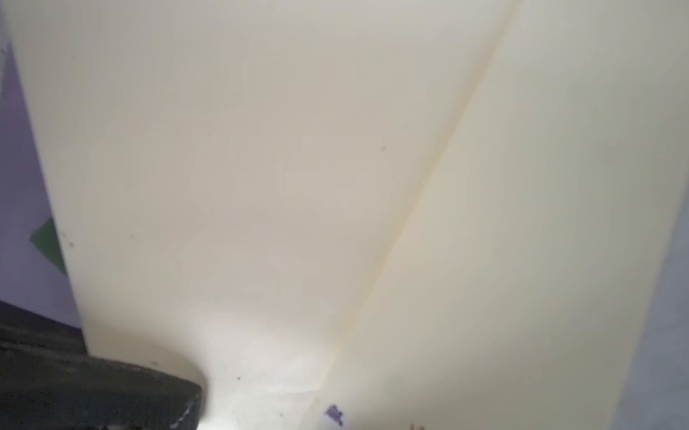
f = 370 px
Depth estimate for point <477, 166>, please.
About 0.070 metres
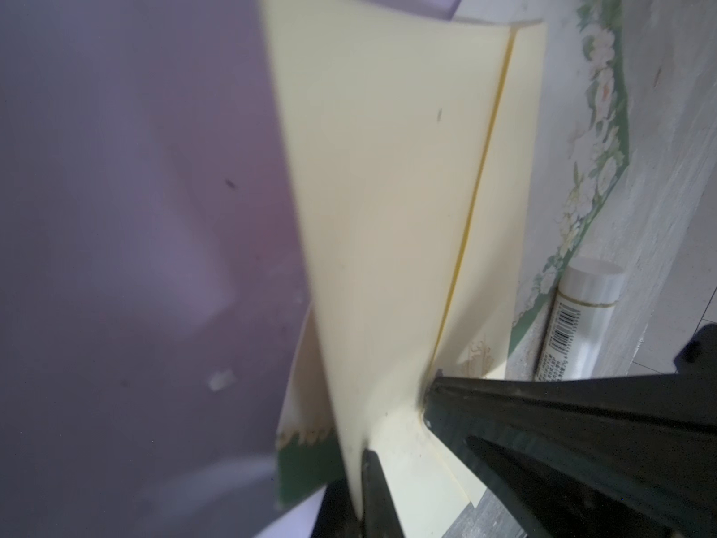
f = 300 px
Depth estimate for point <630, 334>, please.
About 0.380 metres
